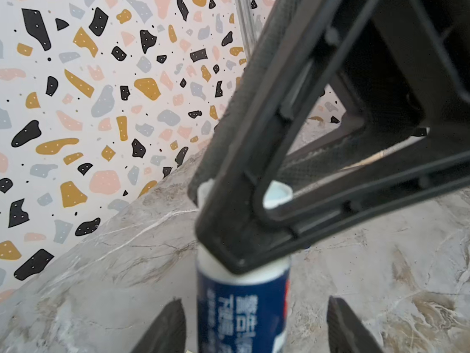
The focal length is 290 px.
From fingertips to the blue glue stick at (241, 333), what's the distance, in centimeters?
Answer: 2.9 cm
